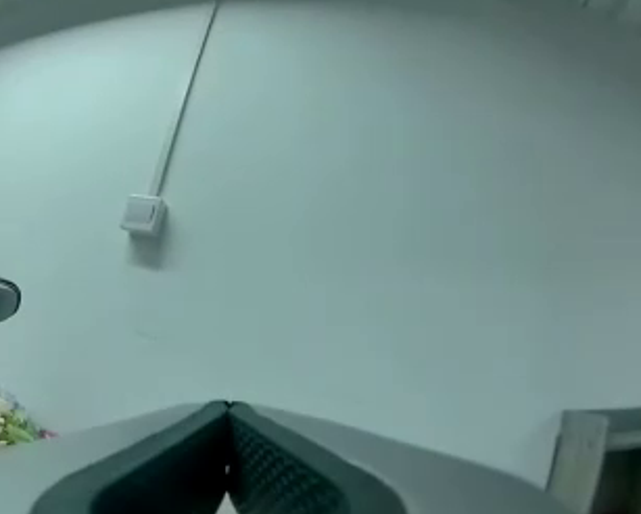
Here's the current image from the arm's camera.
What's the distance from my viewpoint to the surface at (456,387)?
610 millimetres
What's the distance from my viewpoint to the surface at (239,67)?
781 millimetres
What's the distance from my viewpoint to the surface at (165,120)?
722 millimetres
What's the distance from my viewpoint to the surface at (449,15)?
896 millimetres
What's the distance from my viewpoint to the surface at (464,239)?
691 millimetres
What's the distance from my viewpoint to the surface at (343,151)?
726 millimetres
